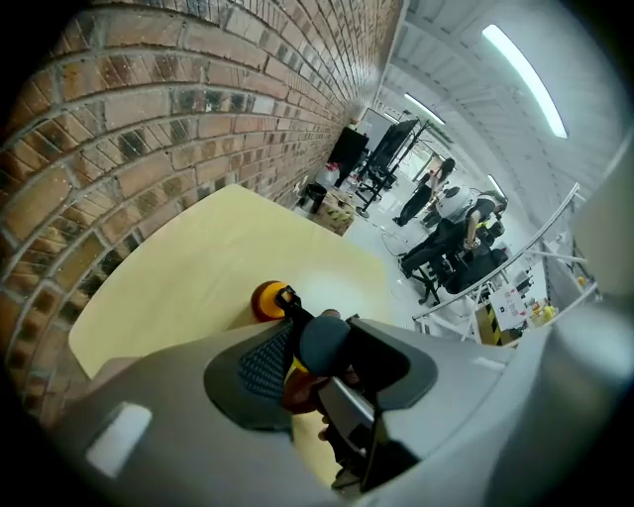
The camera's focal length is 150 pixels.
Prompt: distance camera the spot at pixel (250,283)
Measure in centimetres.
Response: About 27.2 cm.

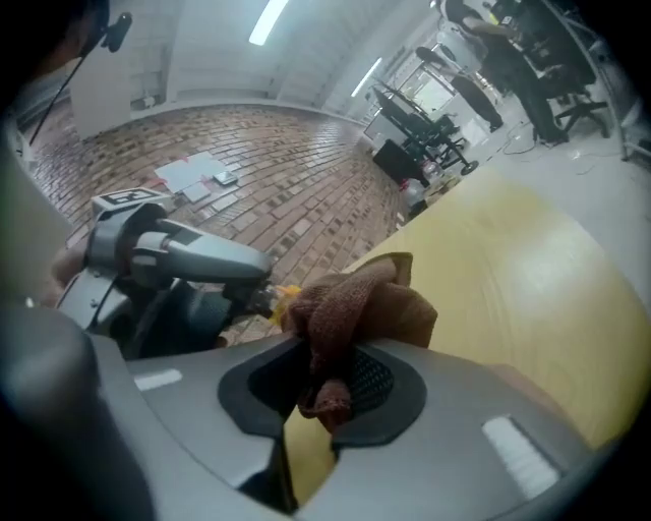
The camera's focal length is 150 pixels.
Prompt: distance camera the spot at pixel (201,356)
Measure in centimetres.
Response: About 4.8 cm.

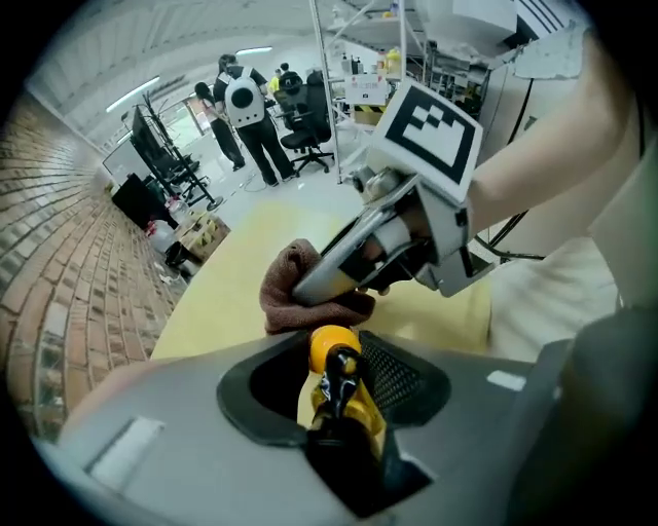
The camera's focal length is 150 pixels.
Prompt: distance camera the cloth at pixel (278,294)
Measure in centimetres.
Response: About 13.8 cm.

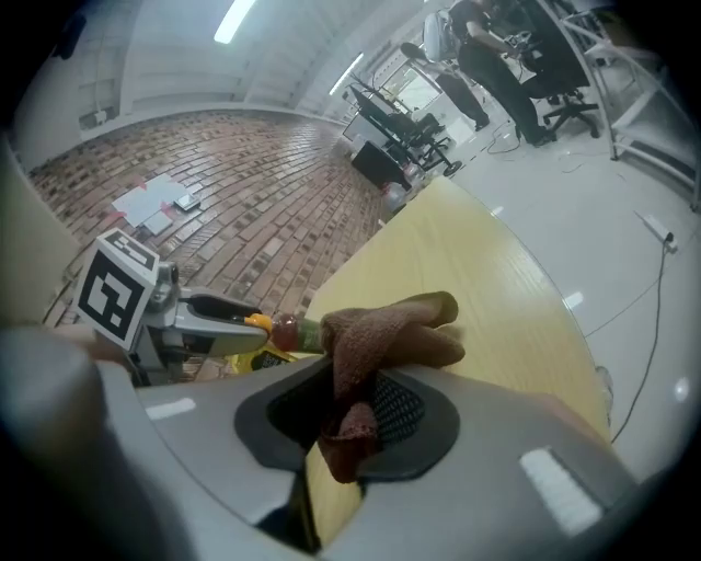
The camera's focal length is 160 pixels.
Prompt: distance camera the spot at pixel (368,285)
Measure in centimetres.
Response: About 32.1 cm.

